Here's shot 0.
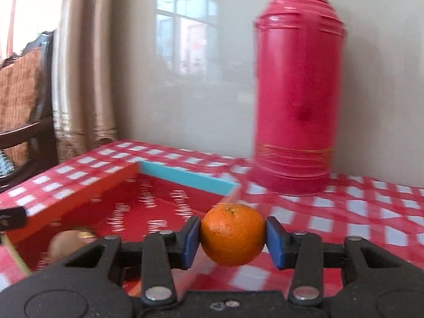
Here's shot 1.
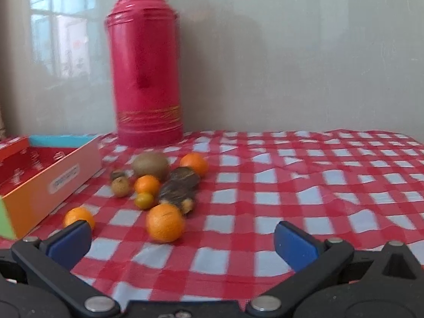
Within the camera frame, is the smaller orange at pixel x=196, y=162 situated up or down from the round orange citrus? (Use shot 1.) up
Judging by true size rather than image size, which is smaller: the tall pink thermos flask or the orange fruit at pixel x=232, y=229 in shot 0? the orange fruit
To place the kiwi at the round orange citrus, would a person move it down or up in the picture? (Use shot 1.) down
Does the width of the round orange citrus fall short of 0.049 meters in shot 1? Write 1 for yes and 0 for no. 1
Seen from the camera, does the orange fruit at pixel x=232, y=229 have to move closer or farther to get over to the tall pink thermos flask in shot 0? farther
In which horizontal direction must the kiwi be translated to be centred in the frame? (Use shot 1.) right
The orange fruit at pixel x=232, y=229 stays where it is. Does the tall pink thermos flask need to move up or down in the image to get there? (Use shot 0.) down
